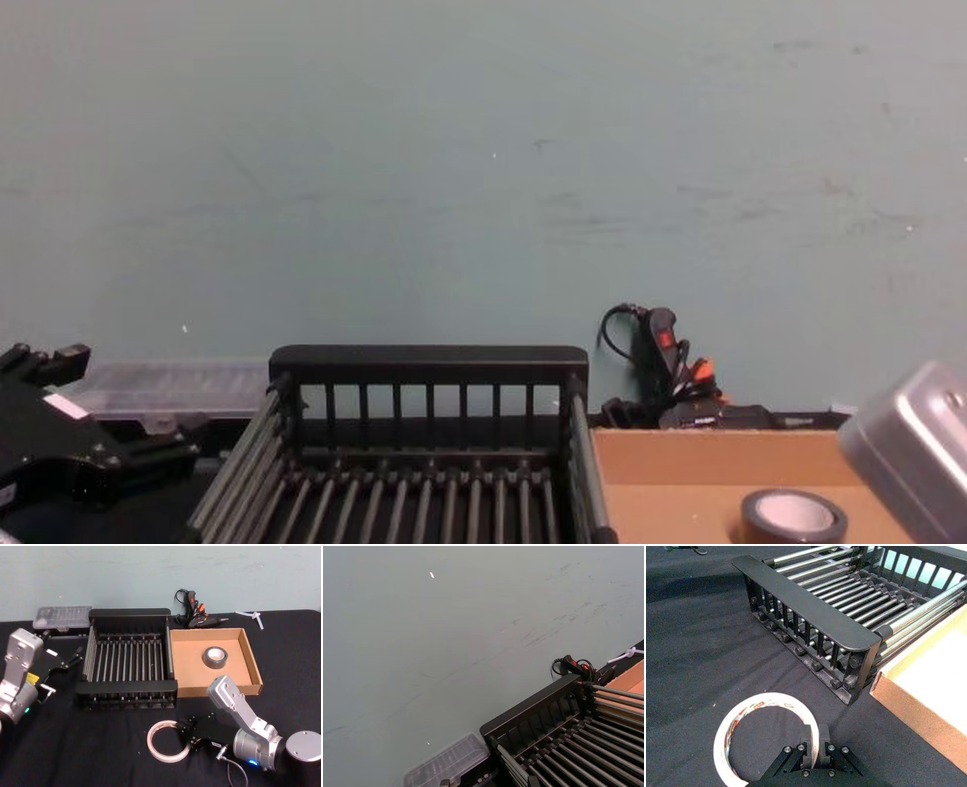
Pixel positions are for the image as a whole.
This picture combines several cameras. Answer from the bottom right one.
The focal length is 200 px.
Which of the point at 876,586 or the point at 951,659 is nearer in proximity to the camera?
the point at 951,659

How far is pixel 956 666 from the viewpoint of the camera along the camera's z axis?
0.809 feet

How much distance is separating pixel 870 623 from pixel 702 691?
23.6cm

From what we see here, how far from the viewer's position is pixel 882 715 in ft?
0.66

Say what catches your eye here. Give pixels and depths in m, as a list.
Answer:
- white tape (762, 736): 0.187 m

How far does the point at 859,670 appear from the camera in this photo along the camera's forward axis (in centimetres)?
16.4

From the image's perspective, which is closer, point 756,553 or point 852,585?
point 852,585

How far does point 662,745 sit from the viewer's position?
0.18m

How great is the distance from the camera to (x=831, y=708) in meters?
0.21

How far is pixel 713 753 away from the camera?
173 millimetres

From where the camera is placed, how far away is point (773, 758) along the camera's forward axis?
17.3 cm

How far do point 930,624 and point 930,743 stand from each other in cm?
14.2

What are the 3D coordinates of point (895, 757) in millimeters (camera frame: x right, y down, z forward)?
(78, 79, 174)

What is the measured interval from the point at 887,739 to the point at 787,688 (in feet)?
0.37

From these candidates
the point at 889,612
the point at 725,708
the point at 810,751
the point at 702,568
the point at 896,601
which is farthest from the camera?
the point at 702,568

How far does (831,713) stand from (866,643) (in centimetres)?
9.0

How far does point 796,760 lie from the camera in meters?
0.14

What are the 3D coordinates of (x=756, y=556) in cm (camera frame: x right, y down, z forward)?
(-13.1, -28.7, 49.7)
